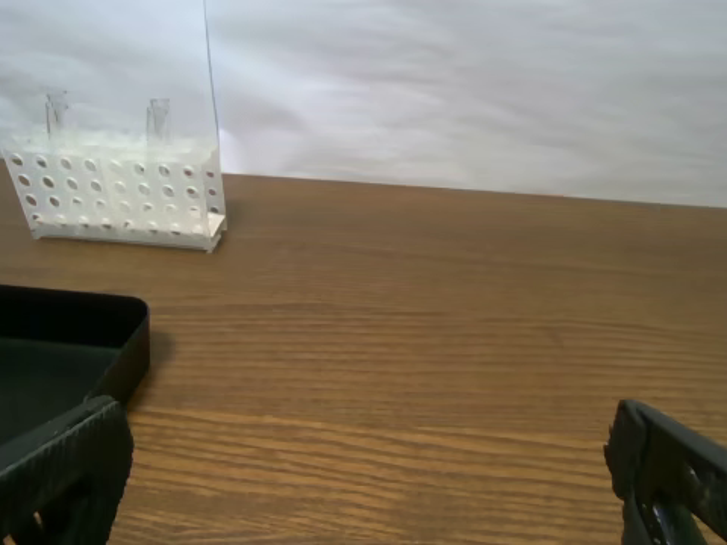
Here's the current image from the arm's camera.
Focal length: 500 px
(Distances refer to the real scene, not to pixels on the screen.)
need distance the point at x=120, y=420 to the point at x=438, y=164
Answer:
approx 56.3 cm
Of the point at x=476, y=318 and the point at x=29, y=523, which is a longer way from the camera?
Answer:
My answer is the point at x=476, y=318.
Please give distance of the point at x=582, y=409 from the point at x=277, y=173.
Answer:
About 45.3 cm, straight-line.
What distance separates the point at x=438, y=164 from the camera?
Answer:
Close to 61.7 cm.
Give the 3D distance separating the point at x=517, y=255 and the point at x=476, y=318.
Answer:
About 12.1 cm, straight-line.
